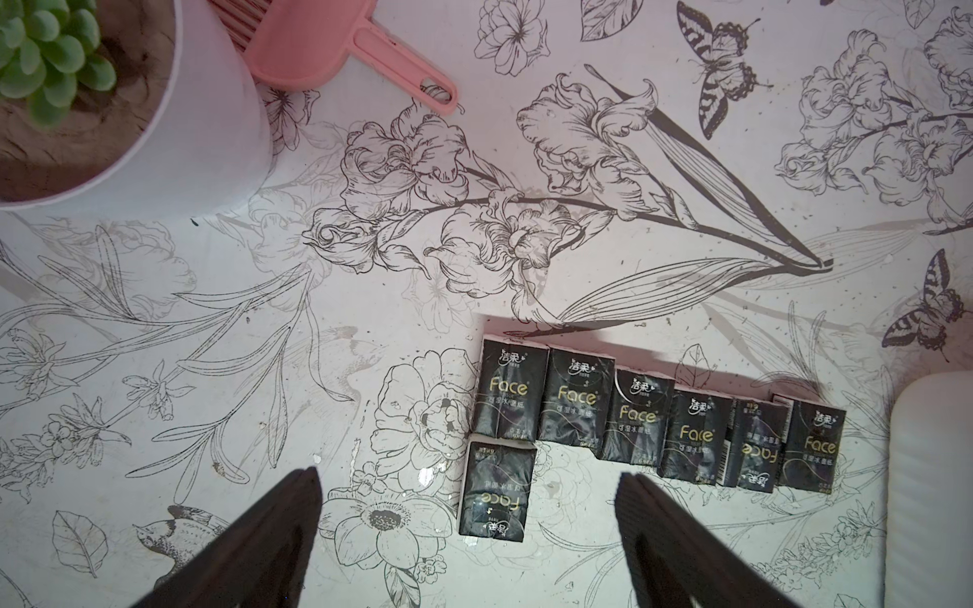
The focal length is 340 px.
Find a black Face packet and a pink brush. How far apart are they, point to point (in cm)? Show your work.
Black Face packet: pixel (643, 391), depth ≈ 24.3 cm
Pink brush: pixel (295, 39), depth ≈ 22.9 cm
Offset across the image ≈ 32.9 cm
Depth offset = 24.3 - 22.9 = 1.4 cm
Distance = √(offset across the image² + depth offset²) = √(32.9² + 1.4²) = 32.9 cm
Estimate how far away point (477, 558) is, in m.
0.26
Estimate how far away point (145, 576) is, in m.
0.24
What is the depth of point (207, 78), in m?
0.14
